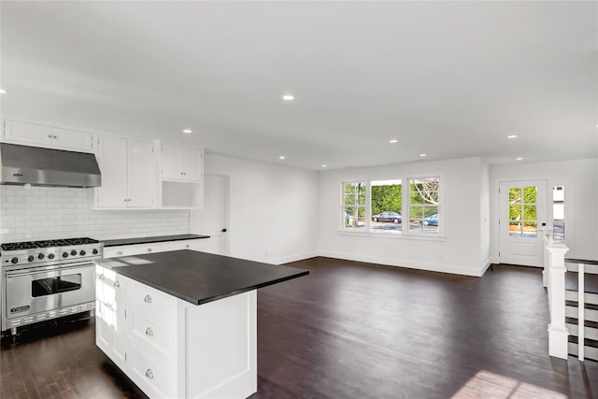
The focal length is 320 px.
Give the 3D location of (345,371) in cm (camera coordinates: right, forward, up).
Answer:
(39, 271, -146)

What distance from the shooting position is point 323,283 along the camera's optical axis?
573 centimetres

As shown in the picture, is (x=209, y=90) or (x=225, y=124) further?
(x=225, y=124)

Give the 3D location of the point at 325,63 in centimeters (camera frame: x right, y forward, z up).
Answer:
(19, 222, 95)

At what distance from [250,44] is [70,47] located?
1.16 metres

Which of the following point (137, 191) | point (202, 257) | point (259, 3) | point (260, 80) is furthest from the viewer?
point (137, 191)

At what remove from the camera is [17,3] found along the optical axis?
158 cm

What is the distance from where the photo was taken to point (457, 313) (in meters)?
4.15

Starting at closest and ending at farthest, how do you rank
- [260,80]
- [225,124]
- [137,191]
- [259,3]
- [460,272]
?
[259,3] → [260,80] → [225,124] → [137,191] → [460,272]

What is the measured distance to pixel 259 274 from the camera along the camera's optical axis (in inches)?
94.0

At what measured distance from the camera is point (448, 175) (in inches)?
265

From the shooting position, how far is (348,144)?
199 inches

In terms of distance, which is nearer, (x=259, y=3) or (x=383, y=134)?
(x=259, y=3)

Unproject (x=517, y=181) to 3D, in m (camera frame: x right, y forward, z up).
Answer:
(5.05, 7.35, 0.41)

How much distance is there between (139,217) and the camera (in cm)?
505

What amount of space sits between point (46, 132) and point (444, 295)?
5.89m

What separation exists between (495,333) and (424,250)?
3.55 m

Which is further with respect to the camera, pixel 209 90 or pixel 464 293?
pixel 464 293

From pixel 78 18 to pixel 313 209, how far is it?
7294mm

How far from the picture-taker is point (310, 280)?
5922mm

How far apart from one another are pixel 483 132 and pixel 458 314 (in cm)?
241

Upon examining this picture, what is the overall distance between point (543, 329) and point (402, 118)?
2888 mm

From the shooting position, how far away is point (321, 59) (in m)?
2.17
